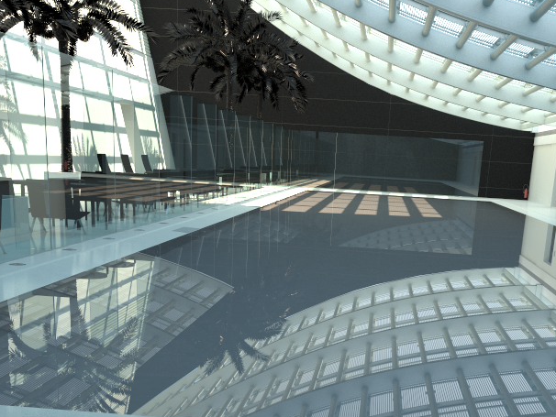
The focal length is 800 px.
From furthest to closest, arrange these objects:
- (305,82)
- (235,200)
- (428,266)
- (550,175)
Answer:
(305,82) > (550,175) > (235,200) > (428,266)

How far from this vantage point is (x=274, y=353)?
20.6 feet

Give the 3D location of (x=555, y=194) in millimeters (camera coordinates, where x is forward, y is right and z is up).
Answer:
(34891, 11915, 641)

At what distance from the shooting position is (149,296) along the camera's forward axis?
8602mm

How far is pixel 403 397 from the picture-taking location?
519 centimetres

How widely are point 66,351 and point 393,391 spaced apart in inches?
98.5

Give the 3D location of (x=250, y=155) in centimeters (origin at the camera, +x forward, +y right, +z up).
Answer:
(2878, -90, 174)

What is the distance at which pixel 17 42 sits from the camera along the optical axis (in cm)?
1082

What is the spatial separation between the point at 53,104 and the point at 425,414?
8.51 meters

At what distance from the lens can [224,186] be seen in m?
24.2

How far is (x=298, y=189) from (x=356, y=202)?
878 cm

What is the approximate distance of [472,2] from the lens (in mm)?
16674

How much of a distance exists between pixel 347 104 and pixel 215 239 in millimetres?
28009

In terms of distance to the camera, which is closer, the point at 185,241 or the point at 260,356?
the point at 260,356

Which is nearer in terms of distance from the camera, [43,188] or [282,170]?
[43,188]

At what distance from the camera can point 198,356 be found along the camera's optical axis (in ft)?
19.9

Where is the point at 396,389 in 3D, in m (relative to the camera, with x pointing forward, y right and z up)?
(5.39, 0.82, -1.22)

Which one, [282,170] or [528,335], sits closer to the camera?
[528,335]

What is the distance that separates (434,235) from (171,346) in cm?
1248

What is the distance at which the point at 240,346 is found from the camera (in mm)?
6462

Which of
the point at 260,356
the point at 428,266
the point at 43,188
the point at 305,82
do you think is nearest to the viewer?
the point at 260,356

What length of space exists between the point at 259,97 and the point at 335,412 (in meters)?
34.9

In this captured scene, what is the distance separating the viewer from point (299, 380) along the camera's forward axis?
18.1ft
